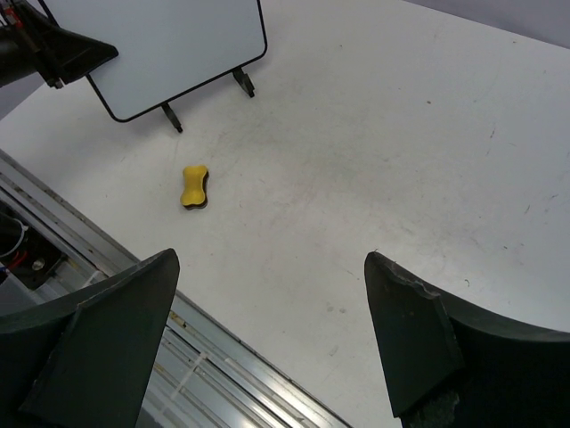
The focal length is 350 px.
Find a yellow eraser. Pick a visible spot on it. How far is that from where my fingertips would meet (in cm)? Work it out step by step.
Where the fingertips would meet: pixel (270, 258), depth: about 14.9 cm
Yellow eraser: pixel (192, 198), depth: about 54.2 cm
Forward = object depth - fingertip depth = 54.2 - 14.9 = 39.3 cm
Right of the fingertips: about -13.7 cm
Down from the fingertips: about -4.9 cm
Total distance = sqrt(forward^2 + right^2 + down^2) = sqrt(39.3^2 + (-13.7)^2 + (-4.9)^2) = 41.9 cm
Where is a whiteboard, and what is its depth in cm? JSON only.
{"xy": [175, 45], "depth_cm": 53.5}
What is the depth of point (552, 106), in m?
0.547
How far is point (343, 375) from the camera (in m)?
0.426
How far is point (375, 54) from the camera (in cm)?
64.4
